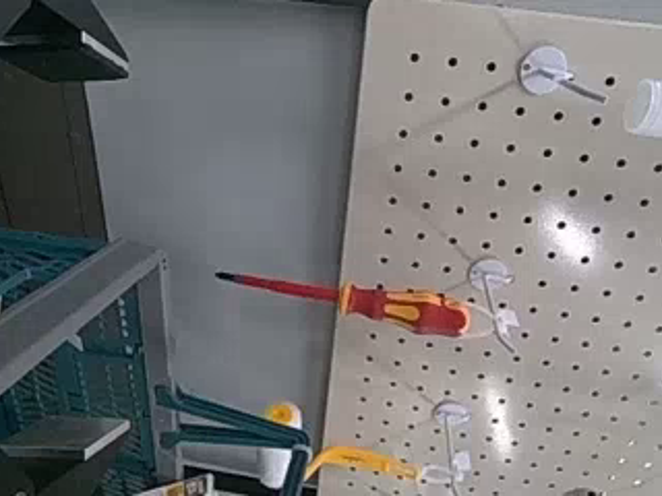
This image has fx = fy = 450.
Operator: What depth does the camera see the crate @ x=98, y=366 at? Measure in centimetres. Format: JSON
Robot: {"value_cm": 34.8}
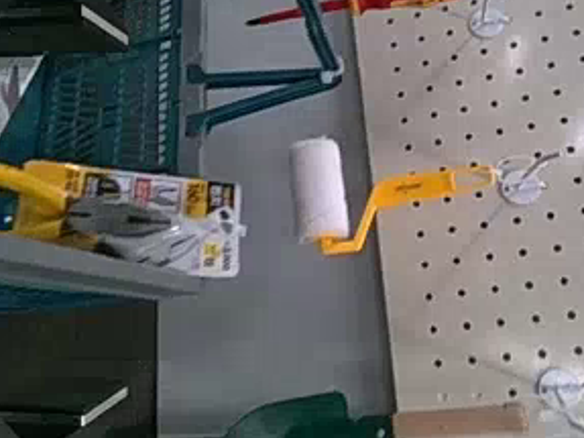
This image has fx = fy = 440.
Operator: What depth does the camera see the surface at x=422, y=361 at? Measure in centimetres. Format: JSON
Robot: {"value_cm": 37.7}
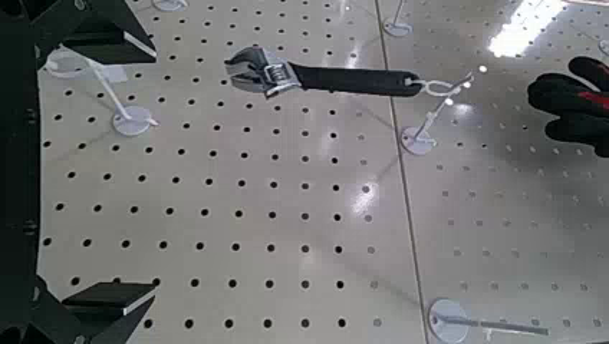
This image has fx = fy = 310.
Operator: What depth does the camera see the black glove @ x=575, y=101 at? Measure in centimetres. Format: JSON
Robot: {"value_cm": 26.0}
